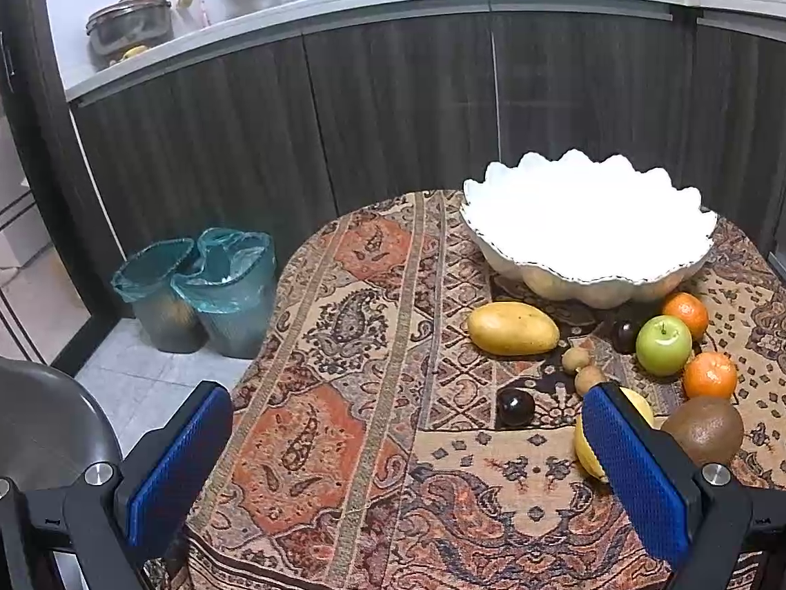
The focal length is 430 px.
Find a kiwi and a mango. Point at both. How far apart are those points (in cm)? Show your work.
Kiwi: at (705, 425), depth: about 20.4 cm
Mango: at (502, 329), depth: about 33.3 cm
Offset in the image plane: about 12.1 cm
Depth offset = 33.3 - 20.4 = 12.9 cm
Distance = sqrt(offset in the image plane^2 + depth offset^2) = sqrt(12.1^2 + 12.9^2) = 17.7 cm
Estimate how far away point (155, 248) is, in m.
1.149
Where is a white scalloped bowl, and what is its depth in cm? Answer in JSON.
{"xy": [602, 235], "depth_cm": 47.1}
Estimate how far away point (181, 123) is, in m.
0.954
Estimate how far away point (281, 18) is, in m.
0.771
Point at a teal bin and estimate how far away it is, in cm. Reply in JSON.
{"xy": [230, 282], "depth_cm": 96.0}
